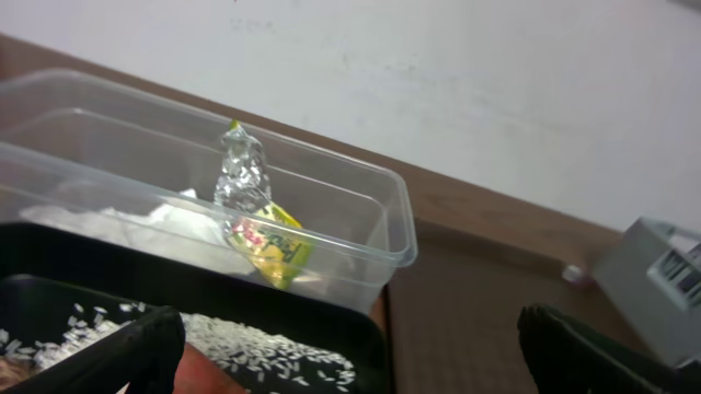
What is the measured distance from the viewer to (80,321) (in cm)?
22.9

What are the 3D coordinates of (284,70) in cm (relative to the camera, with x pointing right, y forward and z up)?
(-10.9, 56.0, 20.1)

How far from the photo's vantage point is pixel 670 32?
0.51 metres

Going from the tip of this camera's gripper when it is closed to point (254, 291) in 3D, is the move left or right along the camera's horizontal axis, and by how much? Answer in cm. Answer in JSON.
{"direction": "left", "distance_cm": 6.9}

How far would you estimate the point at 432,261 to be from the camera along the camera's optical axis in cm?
41.0

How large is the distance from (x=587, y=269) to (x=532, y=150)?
8.46 inches

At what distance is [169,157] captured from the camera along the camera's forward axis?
0.34m

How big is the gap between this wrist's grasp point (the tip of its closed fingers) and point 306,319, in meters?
0.18

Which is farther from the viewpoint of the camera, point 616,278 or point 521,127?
point 521,127

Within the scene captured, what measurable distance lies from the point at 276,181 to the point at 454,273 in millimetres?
222

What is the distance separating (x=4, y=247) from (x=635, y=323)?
620mm

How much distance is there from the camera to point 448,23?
0.52 metres

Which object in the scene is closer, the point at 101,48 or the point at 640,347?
the point at 640,347

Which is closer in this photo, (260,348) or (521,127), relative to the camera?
(260,348)

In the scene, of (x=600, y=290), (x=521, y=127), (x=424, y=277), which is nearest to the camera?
(x=424, y=277)

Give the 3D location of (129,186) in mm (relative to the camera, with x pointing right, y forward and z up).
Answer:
(-131, 207, 7)

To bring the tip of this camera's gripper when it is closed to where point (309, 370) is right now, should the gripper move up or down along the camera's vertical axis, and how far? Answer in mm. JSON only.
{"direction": "down", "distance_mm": 90}

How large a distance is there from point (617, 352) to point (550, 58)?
586 millimetres

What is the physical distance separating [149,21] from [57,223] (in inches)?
15.83

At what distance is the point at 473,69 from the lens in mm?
549

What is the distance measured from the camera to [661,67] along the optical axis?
0.54m

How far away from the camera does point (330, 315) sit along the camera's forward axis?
25.9cm

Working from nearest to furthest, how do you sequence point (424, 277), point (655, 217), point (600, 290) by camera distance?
point (424, 277) → point (600, 290) → point (655, 217)

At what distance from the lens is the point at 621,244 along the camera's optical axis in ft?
1.57

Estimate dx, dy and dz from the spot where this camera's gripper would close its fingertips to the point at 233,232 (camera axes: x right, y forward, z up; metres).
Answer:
(-0.076, 0.133, 0.011)

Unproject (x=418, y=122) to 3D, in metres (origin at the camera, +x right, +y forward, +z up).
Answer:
(0.110, 0.596, 0.127)

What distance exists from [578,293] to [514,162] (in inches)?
10.15
